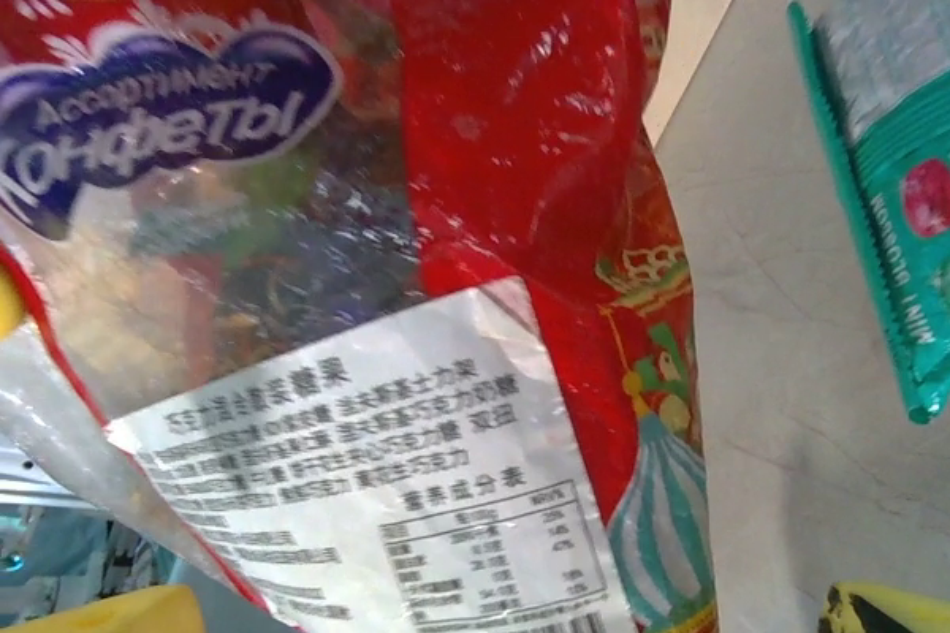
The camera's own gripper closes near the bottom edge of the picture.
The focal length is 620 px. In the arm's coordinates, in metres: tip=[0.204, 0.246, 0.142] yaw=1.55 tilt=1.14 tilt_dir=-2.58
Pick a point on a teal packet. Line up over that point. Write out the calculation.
Teal packet: pixel (923, 178)
Spot straight below the gripper: (876, 624)
Gap right in the image ≈ 0.051 m
Gap up in the image ≈ 0.095 m
Image right, in the arm's axes = (cos(yaw), sin(yaw)) = (cos(1.55), sin(1.55)) = (0.021, 1.000)
Image up, in the arm's axes = (-sin(yaw), cos(yaw)) = (-1.000, 0.021)
Move = gap right × image right + gap up × image up = 0.051 × (0.021, 1.000) + 0.095 × (-1.000, 0.021) = (-0.094, 0.053) m
New position = tip + move = (0.204, 0.246) + (-0.094, 0.053) = (0.110, 0.299) m
Distance to move = √((-0.094)² + 0.053²) = 0.108 m
Lined up before the move (within 0.02 m)? 0.108 ≥ 0.02, so no
